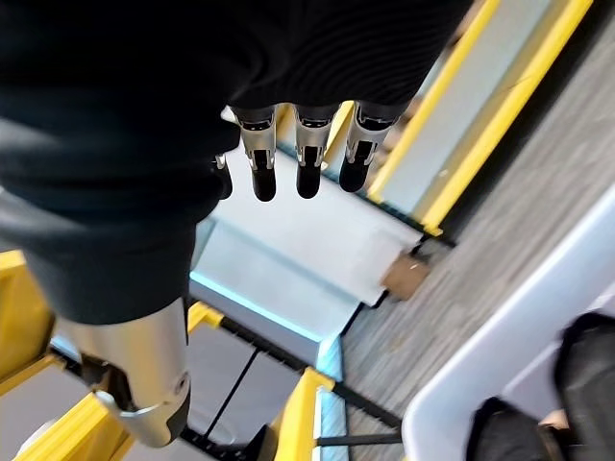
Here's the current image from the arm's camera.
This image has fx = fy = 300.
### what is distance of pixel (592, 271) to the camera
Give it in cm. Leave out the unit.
36.4

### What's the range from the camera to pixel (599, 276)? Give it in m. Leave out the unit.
0.364

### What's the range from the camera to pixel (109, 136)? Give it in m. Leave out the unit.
0.045

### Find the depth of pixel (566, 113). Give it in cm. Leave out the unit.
118.9

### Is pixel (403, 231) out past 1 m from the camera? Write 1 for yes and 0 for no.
1

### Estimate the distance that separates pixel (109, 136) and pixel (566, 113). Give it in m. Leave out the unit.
1.669

